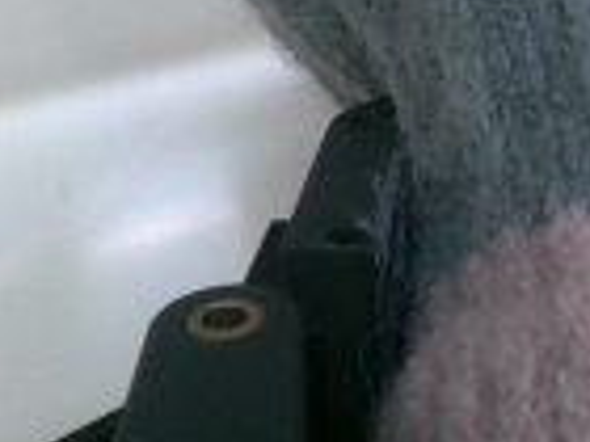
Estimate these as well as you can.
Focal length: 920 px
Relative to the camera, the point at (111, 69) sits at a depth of 202mm.
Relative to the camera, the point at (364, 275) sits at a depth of 76mm.
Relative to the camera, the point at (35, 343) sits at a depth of 188mm.
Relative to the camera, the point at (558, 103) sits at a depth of 80mm.
